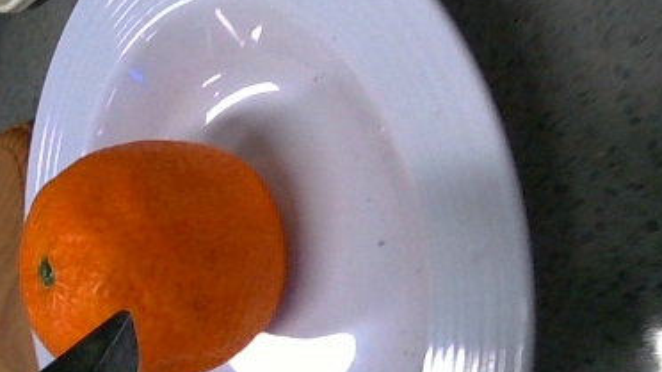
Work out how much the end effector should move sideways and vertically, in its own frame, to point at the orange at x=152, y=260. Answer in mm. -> left 59, down 39
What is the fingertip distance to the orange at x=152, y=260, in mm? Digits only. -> 97
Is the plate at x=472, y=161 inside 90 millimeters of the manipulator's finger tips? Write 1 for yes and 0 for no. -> 1
